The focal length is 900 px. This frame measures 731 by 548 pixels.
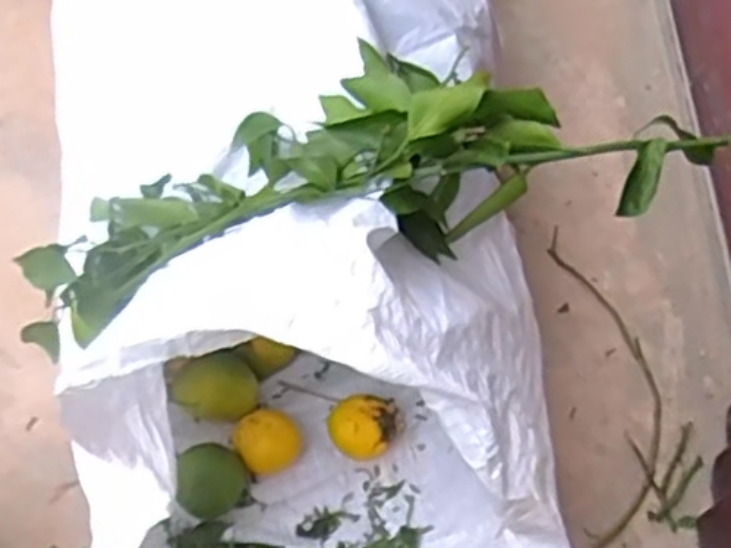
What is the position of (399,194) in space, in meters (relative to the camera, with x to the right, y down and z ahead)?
(0.022, -0.052, 0.587)

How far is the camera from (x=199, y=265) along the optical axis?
587 millimetres

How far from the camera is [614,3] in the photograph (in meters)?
1.112

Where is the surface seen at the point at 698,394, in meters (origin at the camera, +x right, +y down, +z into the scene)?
(0.306, 0.111, 0.829)

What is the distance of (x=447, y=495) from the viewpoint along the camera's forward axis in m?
0.740

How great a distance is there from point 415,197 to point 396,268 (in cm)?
4.9

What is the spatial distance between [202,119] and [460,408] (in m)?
0.332

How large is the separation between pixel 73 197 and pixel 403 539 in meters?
0.392

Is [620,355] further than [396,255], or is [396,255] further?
[620,355]

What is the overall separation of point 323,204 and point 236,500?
0.289 metres

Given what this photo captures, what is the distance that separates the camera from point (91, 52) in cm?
81.4

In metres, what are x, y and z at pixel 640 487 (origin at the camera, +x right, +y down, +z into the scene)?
(0.237, 0.183, 0.775)

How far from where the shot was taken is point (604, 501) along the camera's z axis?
769 millimetres

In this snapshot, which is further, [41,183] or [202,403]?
[41,183]

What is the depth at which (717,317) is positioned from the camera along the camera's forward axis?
862 millimetres

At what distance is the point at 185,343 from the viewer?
0.498 m

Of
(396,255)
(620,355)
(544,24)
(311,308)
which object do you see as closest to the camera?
(311,308)

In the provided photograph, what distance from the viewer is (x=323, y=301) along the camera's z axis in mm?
508

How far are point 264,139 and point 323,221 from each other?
120 millimetres

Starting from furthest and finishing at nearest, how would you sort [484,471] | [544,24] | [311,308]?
1. [544,24]
2. [484,471]
3. [311,308]

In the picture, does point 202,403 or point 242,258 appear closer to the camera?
point 242,258

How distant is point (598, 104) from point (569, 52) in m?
0.093

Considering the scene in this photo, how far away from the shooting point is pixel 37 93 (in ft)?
3.164
